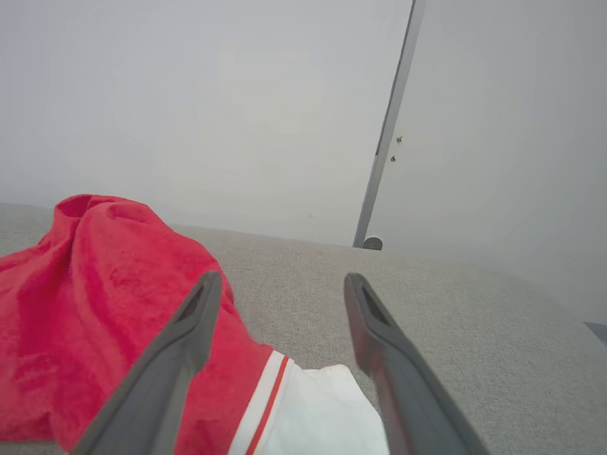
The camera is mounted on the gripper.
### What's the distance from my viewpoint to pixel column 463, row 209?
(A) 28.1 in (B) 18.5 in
A

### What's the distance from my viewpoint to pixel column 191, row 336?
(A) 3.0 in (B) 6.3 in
A

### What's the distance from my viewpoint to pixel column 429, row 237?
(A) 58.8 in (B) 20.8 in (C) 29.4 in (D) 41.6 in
C

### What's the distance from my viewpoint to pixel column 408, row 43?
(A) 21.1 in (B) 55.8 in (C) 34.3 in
A

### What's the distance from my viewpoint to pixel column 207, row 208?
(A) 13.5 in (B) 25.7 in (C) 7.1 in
B

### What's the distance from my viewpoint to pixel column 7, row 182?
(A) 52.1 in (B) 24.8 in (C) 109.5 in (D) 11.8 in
B

